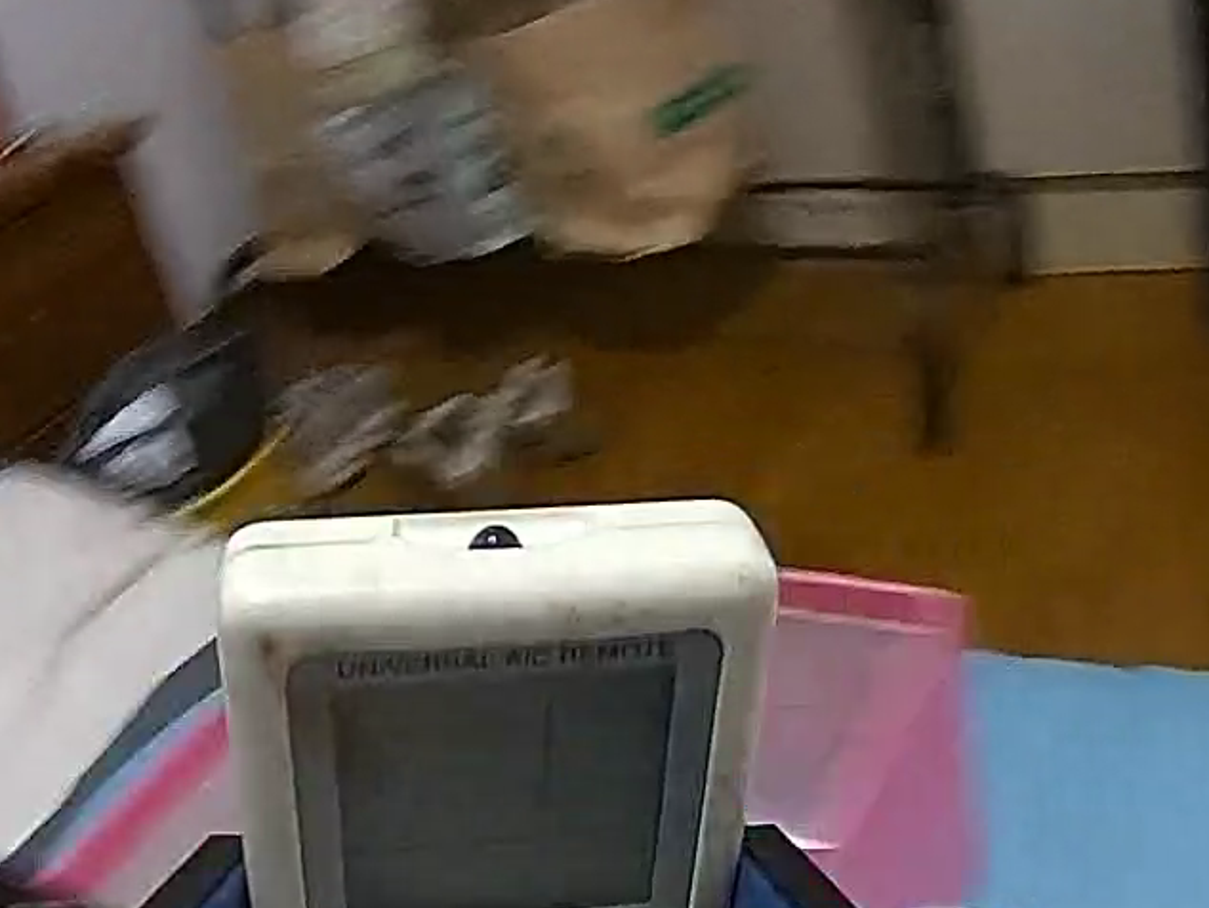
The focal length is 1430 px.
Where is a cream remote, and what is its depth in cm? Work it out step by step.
Location: (487, 723)
Edges: (253, 897), (731, 875)
Size in pixels = sqrt((731 - 253)^2 + (897 - 875)^2) = 479 px
Physical size ≈ 4.0 cm
Depth = focal length * physical size / size in pixels = 1430 * 4.0 / 479 = 11.9 cm
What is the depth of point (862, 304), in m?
1.732
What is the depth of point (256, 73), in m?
1.755
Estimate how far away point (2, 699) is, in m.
0.672
